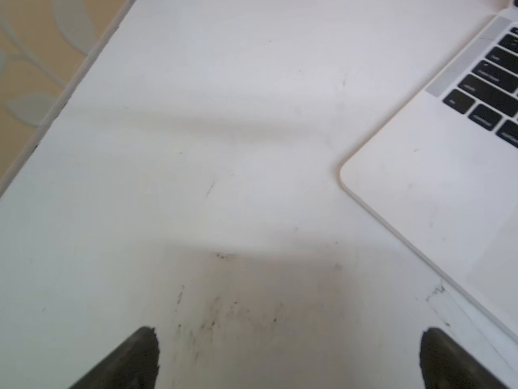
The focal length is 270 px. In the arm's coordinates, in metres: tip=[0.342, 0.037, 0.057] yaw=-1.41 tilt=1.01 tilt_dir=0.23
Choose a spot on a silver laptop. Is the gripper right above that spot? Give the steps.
Silver laptop: pixel (517, 173)
Where the gripper would land: (300, 346)
Offset right in the image ~ 0.131 m
Offset up in the image ~ 0.084 m
Image right, in the arm's axes = (cos(yaw), sin(yaw)) = (cos(-1.41), sin(-1.41)) = (0.160, -0.987)
Image up, in the arm's axes = (-sin(yaw), cos(yaw)) = (0.987, 0.160)
Move = offset right * image right + offset up * image up = 0.131 * (0.160, -0.987) + 0.084 * (0.987, 0.160) = (0.104, -0.116) m
Goal = tip + move = (0.342, 0.037) + (0.104, -0.116) = (0.446, -0.079) m
Distance to move = sqrt(0.104**2 + (-0.116)**2) = 0.156 m
Lined up (within 0.02 m)? 0.156 >= 0.02, so no
